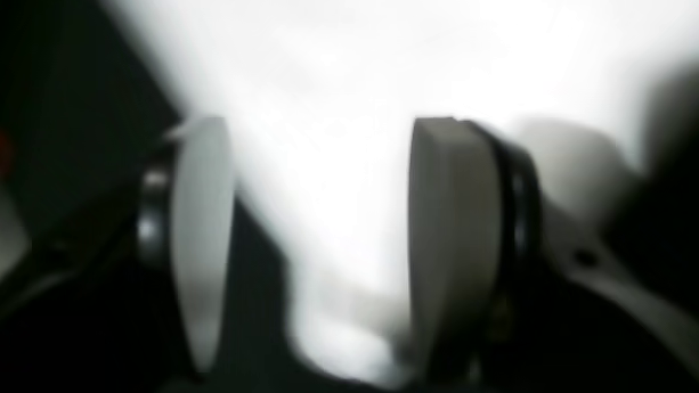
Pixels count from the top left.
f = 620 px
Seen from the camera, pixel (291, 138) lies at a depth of 27.1 cm.
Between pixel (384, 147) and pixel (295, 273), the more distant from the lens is pixel (295, 273).
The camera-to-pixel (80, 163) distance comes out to 46.9 cm.
